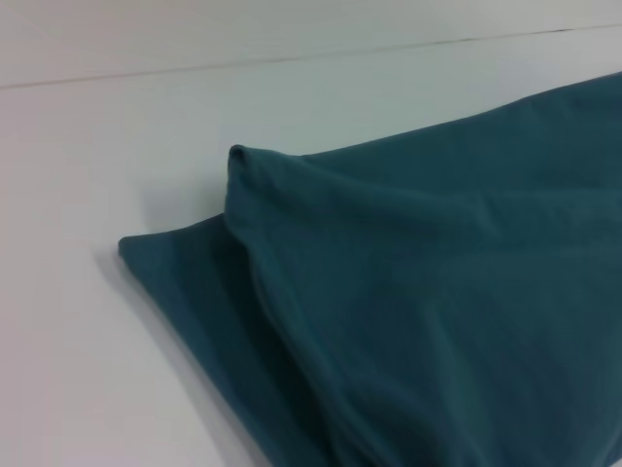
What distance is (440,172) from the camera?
364 millimetres

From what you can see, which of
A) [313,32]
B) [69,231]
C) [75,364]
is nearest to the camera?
[75,364]

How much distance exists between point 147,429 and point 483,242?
19.8 centimetres

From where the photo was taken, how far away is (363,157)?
0.360 metres

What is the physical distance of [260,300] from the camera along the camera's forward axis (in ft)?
0.892

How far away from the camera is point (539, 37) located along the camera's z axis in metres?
0.527

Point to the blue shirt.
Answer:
(437, 293)

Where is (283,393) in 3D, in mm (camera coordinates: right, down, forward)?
(-9, 64, 243)

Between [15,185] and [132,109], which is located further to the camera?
[132,109]

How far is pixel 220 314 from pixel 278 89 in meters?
0.190

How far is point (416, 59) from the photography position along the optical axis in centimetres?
45.9

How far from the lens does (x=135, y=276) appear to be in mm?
269

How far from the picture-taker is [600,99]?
46.3cm

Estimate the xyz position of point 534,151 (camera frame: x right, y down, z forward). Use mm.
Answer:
(153, -58, 399)

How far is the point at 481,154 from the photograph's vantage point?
1.265 ft

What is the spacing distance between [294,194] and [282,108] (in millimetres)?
88

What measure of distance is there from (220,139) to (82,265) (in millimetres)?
118

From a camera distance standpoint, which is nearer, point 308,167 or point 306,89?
point 308,167
